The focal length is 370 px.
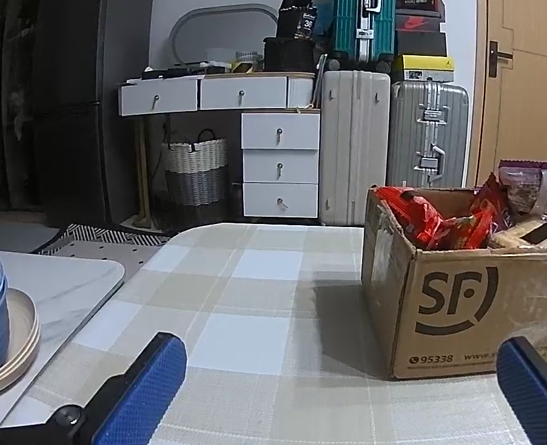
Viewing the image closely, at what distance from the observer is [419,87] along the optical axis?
62.11 inches

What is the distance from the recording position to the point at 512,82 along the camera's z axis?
1.873 m

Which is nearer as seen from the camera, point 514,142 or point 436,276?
point 436,276

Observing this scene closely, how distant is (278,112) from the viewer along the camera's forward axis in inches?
70.93

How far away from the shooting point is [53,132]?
213.4cm

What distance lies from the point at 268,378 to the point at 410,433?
11.8 cm

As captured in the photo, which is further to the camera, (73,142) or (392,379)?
(73,142)

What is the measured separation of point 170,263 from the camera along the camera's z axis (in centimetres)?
48.5

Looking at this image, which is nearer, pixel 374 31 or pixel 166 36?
pixel 374 31

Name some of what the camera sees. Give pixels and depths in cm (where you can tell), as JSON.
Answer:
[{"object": "purple-edged bag", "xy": [543, 182], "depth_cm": 24.2}, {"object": "checked desk", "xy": [255, 431], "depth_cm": 22.7}, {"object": "beige plate", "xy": [21, 352]}, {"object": "box", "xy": [497, 285], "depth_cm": 22.6}]

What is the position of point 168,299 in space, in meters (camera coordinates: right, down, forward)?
(-0.119, 0.084, 0.398)

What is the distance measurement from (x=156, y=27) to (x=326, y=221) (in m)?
1.783

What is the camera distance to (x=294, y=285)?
1.395 ft

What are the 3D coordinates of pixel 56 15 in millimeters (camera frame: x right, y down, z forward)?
(-1504, -1324, 1869)

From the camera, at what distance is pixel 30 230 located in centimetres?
212.7

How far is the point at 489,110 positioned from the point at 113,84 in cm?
229.2

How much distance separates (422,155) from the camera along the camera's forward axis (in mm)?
1677

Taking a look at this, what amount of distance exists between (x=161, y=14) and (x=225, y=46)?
58.5cm
